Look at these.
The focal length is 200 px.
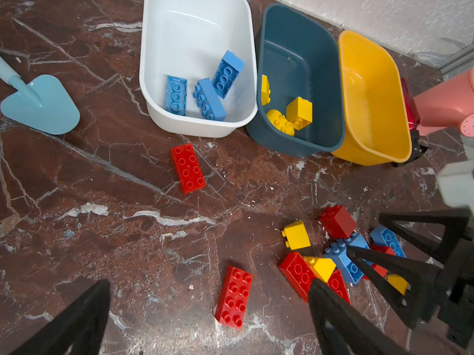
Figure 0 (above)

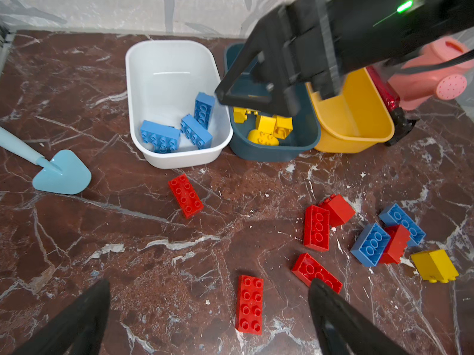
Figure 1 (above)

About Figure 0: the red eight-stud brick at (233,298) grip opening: 37 millimeters.
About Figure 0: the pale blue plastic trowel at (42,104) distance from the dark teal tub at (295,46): 447 millimeters.
